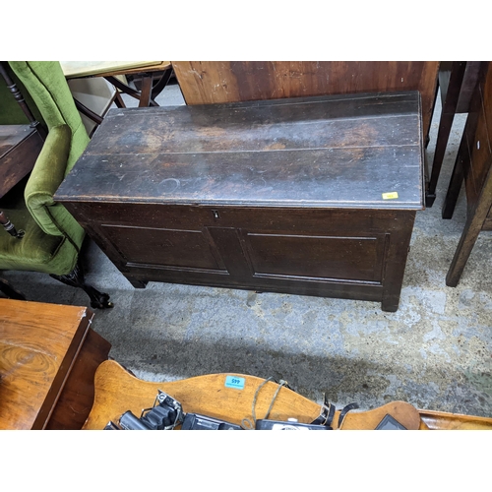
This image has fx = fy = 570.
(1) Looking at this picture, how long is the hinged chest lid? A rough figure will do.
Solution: 1.2 meters.
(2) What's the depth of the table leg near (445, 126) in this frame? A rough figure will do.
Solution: 2.2 meters.
